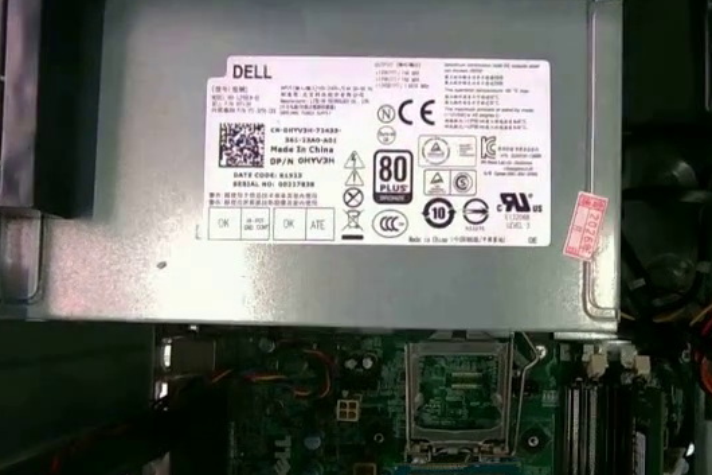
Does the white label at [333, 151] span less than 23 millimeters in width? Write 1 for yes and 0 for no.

0

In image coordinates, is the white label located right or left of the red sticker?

Left

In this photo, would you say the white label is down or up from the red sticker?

Up

